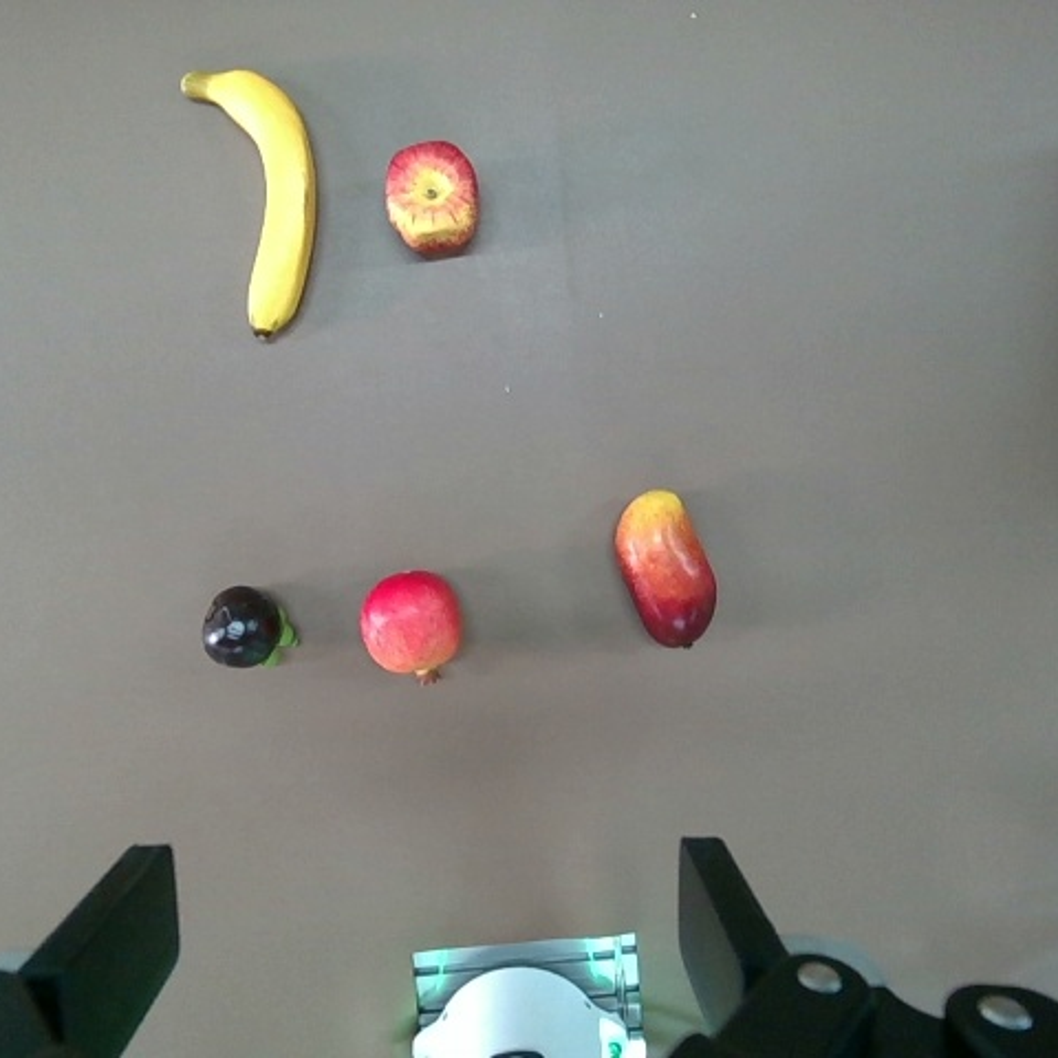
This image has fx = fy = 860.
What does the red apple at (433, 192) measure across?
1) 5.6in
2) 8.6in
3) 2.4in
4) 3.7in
3
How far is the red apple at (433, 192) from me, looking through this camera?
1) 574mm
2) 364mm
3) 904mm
1
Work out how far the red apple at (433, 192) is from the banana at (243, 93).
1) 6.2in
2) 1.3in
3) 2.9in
1
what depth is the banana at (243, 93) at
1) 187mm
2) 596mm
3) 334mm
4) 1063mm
2
